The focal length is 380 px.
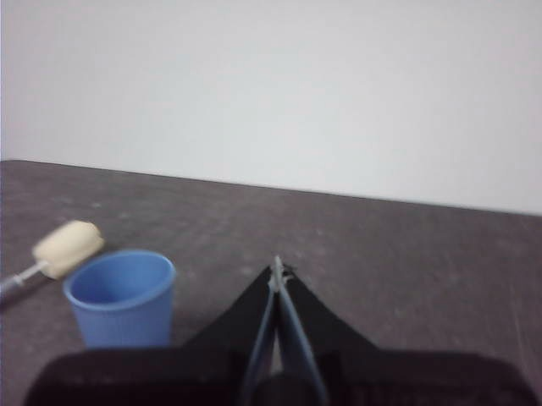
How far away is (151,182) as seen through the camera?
83.7cm

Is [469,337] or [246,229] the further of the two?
[246,229]

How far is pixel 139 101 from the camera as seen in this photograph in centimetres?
82.0

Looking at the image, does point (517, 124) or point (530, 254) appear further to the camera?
point (517, 124)

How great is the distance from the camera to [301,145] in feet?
2.54

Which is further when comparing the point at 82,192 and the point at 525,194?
the point at 82,192

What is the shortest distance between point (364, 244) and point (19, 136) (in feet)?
2.83

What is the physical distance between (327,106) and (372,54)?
0.388 ft

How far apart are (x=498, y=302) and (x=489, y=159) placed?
32.6 cm

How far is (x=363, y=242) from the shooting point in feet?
1.98

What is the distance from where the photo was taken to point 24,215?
2.182ft

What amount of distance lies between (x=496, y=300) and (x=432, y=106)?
364mm

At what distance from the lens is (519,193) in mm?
709

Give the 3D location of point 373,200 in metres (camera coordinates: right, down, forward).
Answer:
(0.191, -0.002, 0.766)

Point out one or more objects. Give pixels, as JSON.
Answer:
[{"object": "cup", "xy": [121, 296]}]

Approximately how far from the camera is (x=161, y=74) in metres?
0.78

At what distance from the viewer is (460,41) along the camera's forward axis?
63.6cm

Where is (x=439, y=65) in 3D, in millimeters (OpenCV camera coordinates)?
(276, -234, 658)
